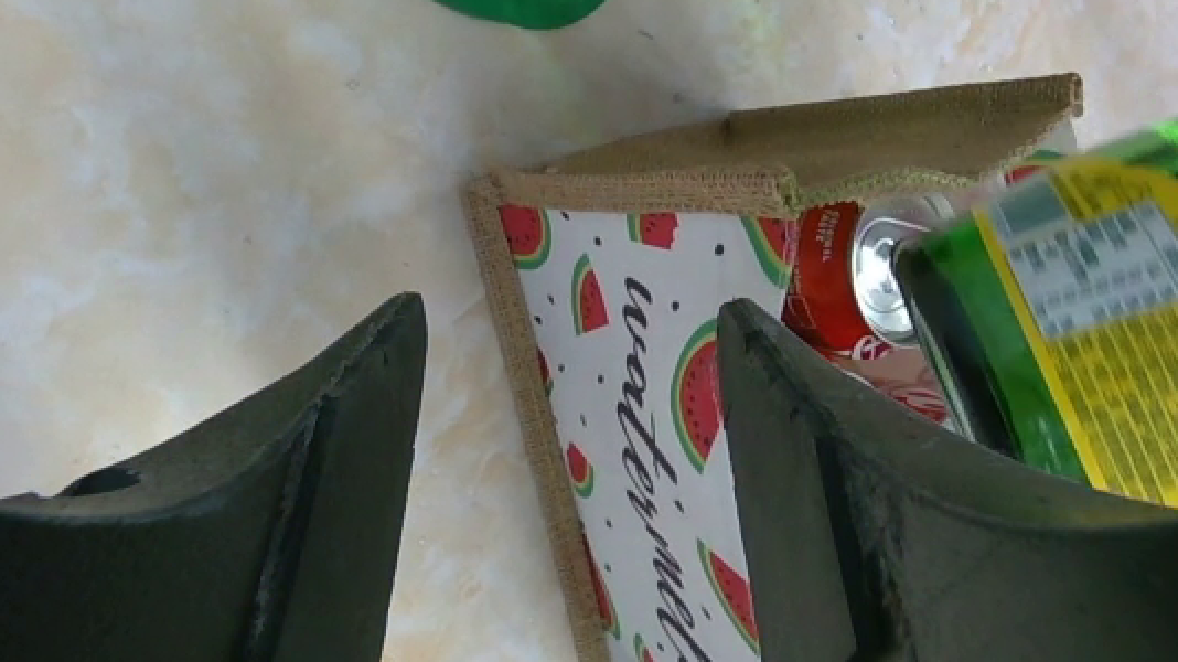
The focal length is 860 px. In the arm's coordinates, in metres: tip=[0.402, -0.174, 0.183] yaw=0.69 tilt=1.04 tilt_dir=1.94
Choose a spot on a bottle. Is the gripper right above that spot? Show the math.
Bottle: pixel (1088, 307)
Spot straight below the gripper: (351, 305)
Offset right in the picture ≈ 0.065 m
Offset up in the picture ≈ 0.003 m
Picture right, in the arm's axes = (cos(yaw), sin(yaw)) = (cos(0.69), sin(0.69)) = (0.771, 0.637)
Picture up, in the arm's axes = (-sin(yaw), cos(yaw)) = (-0.637, 0.771)
Move = offset right × picture right + offset up × picture up = 0.065 × (0.771, 0.637) + 0.003 × (-0.637, 0.771) = (0.048, 0.044) m
Goal = tip + move = (0.402, -0.174) + (0.048, 0.044) = (0.450, -0.130) m
Distance to move = √(0.048² + 0.044²) = 0.065 m
Lined up (within 0.02 m)? 0.065 ≥ 0.02, so no
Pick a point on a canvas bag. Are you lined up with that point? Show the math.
Canvas bag: pixel (647, 539)
Spot straight below the gripper: (351, 305)
Offset right in the picture ≈ 0.081 m
Offset up in the picture ≈ -0.073 m
Picture right, in the arm's axes = (cos(yaw), sin(yaw)) = (cos(0.69), sin(0.69)) = (0.771, 0.637)
Picture up, in the arm's axes = (-sin(yaw), cos(yaw)) = (-0.637, 0.771)
Move = offset right × picture right + offset up × picture up = 0.081 × (0.771, 0.637) + (-0.073) × (-0.637, 0.771) = (0.109, -0.005) m
Goal = tip + move = (0.402, -0.174) + (0.109, -0.005) = (0.511, -0.179) m
Distance to move = √(0.109² + (-0.005)²) = 0.109 m
Lined up (within 0.02 m)? 0.109 ≥ 0.02, so no
